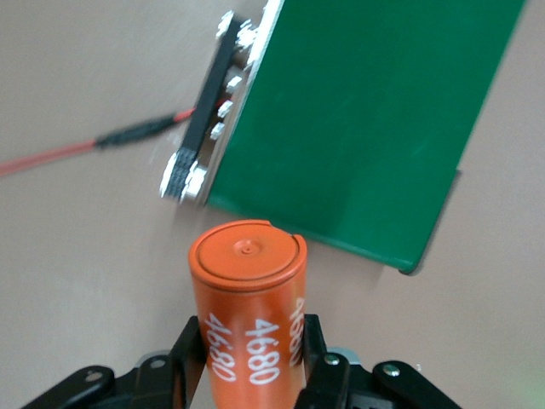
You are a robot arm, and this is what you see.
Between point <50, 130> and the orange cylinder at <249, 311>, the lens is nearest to the orange cylinder at <249, 311>.
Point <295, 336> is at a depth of 5.1 in.
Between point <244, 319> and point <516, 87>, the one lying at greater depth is point <516, 87>.
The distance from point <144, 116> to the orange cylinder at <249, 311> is 7.4 in.
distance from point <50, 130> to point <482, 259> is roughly 15.3 in
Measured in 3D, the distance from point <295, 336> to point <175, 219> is 6.4 in.
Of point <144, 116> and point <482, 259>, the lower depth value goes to point <144, 116>.
